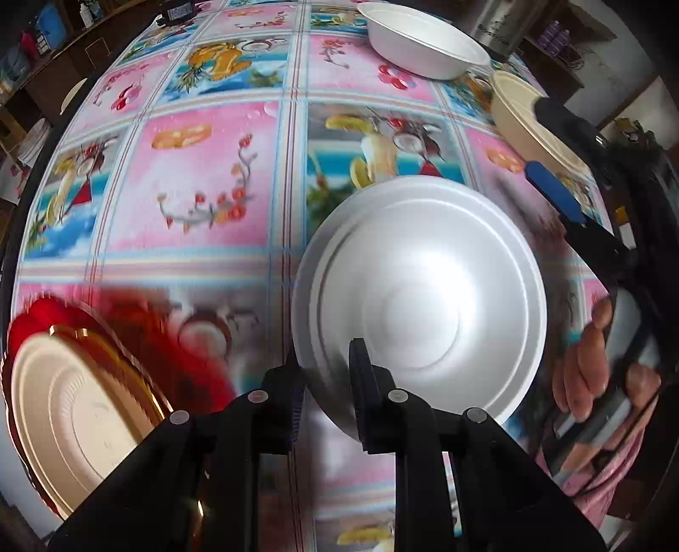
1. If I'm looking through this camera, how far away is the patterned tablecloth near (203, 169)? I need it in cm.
15.5
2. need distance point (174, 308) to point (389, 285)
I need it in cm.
12.3
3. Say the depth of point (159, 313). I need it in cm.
13.2
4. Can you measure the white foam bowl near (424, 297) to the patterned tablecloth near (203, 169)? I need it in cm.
16.4
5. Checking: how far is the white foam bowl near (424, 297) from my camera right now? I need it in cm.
13.6
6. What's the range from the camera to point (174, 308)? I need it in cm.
13.4
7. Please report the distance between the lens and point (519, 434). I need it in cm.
13.4
